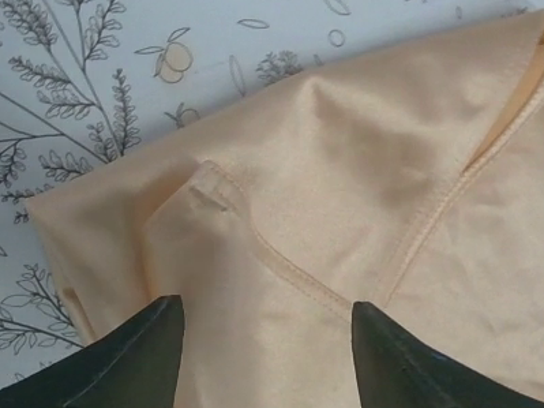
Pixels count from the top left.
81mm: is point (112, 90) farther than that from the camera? Yes.
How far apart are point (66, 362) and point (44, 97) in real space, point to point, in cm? Looks like 10.1cm.
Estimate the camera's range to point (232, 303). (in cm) Roughly 18.8cm.
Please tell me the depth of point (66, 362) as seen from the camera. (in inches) It's roughly 3.7in from the lens.
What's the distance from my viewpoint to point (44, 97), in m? It's roughly 0.168m from the lens.
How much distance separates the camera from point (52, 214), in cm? 14.7cm or so.
